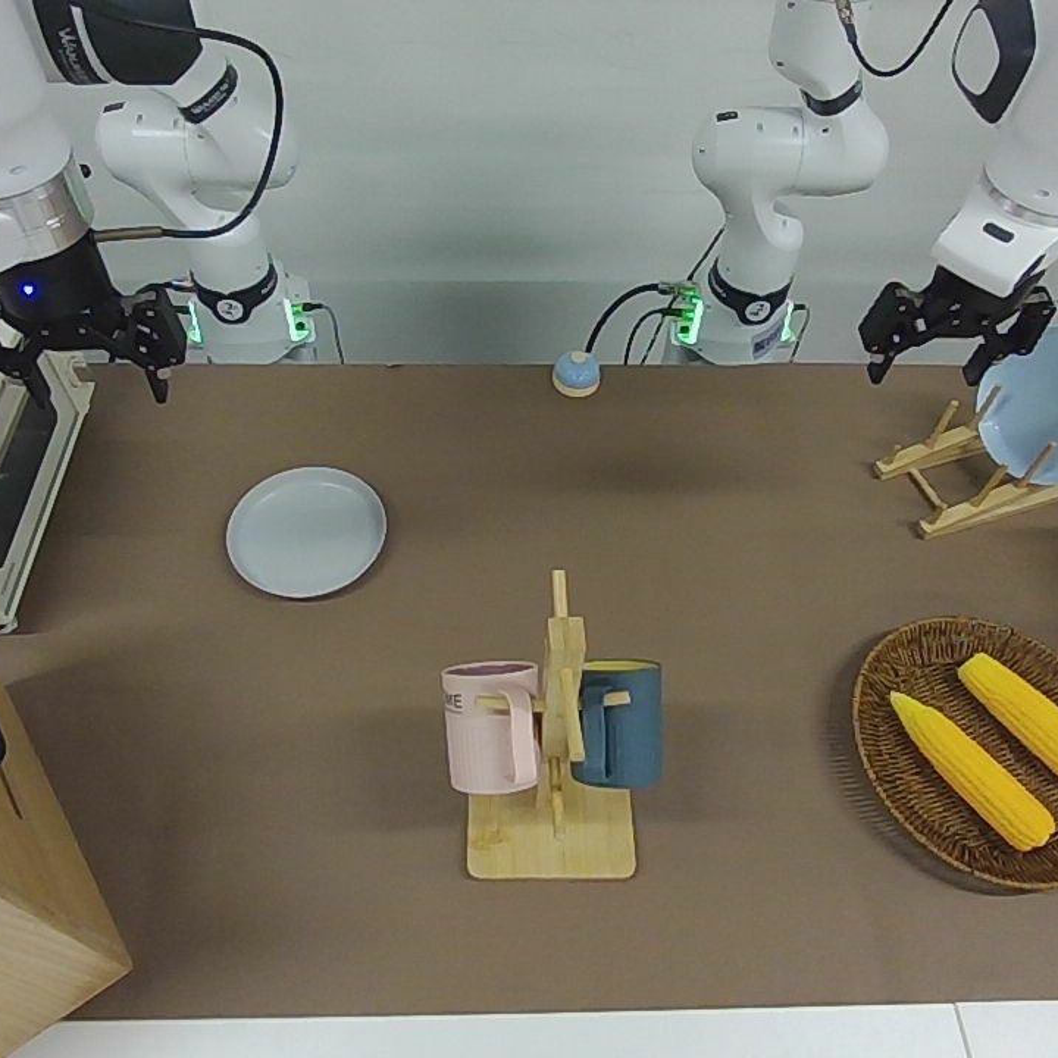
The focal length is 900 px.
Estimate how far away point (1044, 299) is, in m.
0.761
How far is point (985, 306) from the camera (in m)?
0.723
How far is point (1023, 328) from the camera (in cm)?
78.4
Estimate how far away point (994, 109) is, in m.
0.648
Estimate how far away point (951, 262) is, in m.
0.661
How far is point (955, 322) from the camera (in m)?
0.759
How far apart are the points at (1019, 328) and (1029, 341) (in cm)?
2.0
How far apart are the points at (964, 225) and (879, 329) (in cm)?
12.7
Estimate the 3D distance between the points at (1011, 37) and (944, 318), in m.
0.216
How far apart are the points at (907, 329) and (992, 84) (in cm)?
20.5
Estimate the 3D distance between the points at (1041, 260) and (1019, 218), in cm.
3.8
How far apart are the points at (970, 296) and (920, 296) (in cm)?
4.7
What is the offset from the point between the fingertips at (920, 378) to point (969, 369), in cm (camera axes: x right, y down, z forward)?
4.4, -0.8, -0.4
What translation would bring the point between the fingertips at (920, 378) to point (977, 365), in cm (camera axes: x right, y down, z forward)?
4.4, -0.9, -1.8
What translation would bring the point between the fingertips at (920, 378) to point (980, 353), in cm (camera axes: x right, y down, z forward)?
4.5, -1.9, -2.2
